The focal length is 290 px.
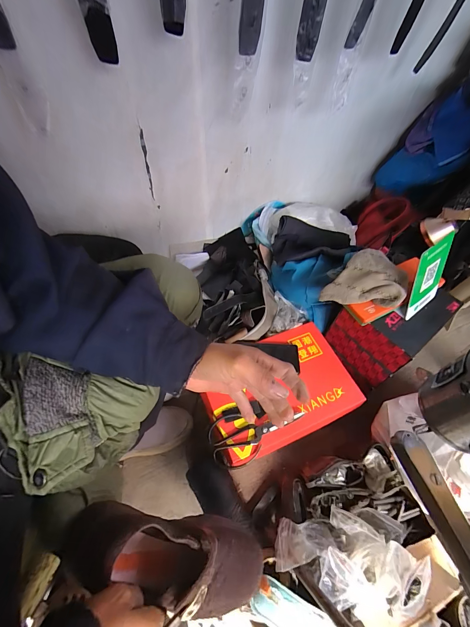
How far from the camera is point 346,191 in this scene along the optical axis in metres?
0.851

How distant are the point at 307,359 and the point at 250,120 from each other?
521mm

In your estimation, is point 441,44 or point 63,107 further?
point 441,44

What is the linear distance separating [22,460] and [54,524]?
0.130m

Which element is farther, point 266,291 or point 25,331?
point 266,291

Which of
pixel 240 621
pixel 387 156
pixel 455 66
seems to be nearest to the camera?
pixel 240 621

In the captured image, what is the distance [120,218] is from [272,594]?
762 millimetres

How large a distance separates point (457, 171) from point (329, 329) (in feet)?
1.561

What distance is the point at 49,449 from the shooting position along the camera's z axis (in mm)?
290

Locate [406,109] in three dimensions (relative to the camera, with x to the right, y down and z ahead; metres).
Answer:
(0.399, -0.476, 0.665)

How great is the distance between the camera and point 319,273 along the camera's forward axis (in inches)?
25.83

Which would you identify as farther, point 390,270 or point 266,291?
point 266,291

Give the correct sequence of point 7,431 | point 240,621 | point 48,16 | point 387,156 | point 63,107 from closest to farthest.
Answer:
1. point 7,431
2. point 48,16
3. point 63,107
4. point 240,621
5. point 387,156

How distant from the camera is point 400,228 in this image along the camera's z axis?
79.8 cm

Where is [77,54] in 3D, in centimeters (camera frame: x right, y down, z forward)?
(-21.6, -35.5, 39.1)

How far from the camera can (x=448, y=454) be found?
1.544 feet

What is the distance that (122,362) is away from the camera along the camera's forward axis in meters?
0.309

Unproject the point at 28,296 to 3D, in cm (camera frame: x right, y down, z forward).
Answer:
(-19.2, -1.6, 26.5)

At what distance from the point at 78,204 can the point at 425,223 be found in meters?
0.759

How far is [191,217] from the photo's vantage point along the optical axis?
0.712m

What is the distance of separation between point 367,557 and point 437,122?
35.20 inches

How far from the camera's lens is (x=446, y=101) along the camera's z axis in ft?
2.198

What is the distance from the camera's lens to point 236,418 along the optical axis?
1.866ft
